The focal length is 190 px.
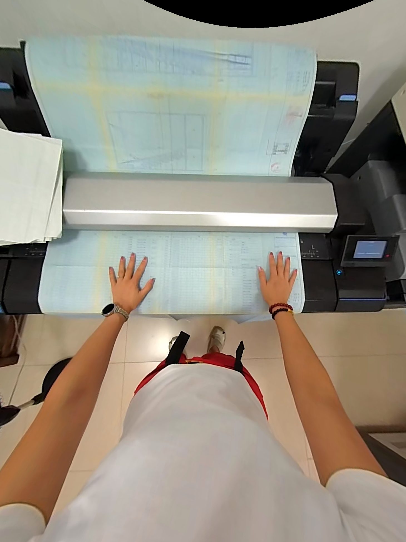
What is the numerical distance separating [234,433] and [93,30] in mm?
1106

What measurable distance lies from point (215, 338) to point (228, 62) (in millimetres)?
1374

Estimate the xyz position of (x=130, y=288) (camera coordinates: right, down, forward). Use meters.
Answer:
(-0.218, 0.053, 0.582)

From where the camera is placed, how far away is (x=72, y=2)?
1.901 feet

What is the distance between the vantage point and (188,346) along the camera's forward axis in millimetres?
1455

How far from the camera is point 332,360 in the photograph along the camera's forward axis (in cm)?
173.5

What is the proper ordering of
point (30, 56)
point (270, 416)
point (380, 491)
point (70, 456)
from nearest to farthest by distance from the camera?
1. point (380, 491)
2. point (70, 456)
3. point (30, 56)
4. point (270, 416)

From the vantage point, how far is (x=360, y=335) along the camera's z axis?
1.58 m

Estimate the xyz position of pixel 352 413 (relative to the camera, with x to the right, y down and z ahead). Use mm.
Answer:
(1261, 1198, 1627)

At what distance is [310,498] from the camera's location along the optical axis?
0.588 feet

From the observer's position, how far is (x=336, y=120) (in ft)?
2.13

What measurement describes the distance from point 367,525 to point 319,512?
45 mm

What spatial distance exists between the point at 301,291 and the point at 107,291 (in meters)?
0.61

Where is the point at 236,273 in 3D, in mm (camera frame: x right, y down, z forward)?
(107, 8, 620)

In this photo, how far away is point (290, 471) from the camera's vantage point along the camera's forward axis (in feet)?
0.66

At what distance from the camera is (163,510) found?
162 millimetres

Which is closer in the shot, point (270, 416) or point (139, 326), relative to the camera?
point (270, 416)

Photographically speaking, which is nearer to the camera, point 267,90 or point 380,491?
point 380,491

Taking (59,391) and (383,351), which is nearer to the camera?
(59,391)

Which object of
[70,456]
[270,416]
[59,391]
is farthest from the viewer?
[270,416]

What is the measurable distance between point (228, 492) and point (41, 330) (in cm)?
168.8

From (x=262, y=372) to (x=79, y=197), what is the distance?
135.6 cm

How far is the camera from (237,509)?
6.42 inches
